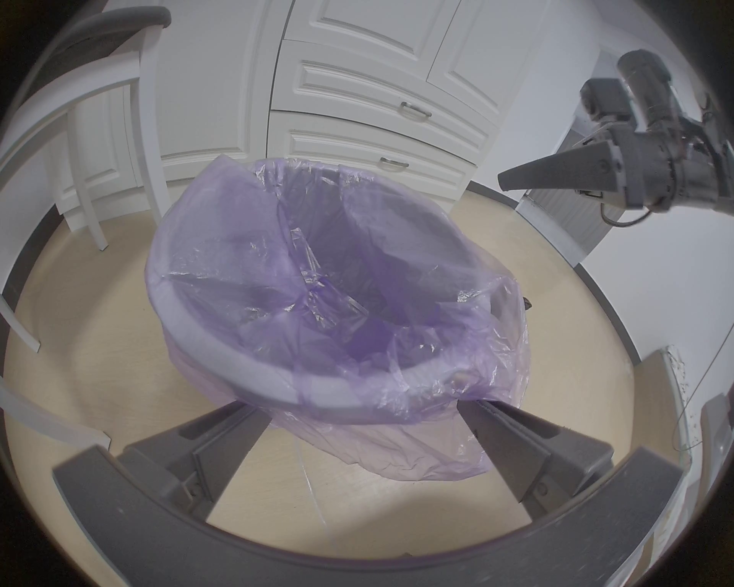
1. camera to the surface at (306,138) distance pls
Maybe 44.4 cm.
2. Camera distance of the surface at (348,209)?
It's about 20.9 cm away.
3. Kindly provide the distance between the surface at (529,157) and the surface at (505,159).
Around 38.0 cm.
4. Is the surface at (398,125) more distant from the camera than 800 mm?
nope
